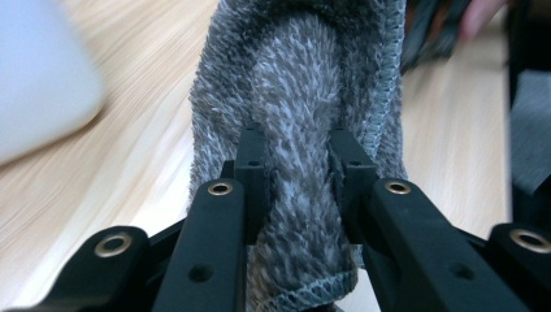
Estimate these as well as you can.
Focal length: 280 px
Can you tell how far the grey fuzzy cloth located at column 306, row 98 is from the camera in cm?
10.1 cm

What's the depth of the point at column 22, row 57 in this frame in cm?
16.5 cm

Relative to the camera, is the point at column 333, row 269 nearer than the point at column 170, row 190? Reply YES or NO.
YES

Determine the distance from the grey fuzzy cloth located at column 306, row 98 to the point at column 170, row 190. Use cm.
11.9 cm

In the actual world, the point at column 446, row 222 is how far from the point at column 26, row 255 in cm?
20.1 cm

